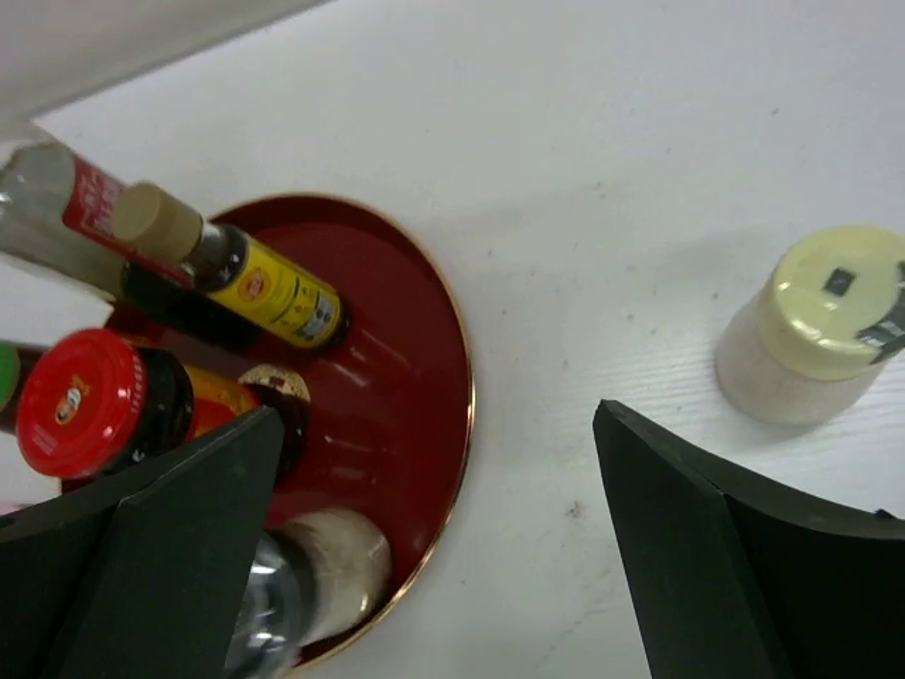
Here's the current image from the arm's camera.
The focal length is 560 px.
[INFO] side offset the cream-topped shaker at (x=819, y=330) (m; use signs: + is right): +0.125
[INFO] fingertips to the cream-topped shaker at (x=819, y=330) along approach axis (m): 0.038
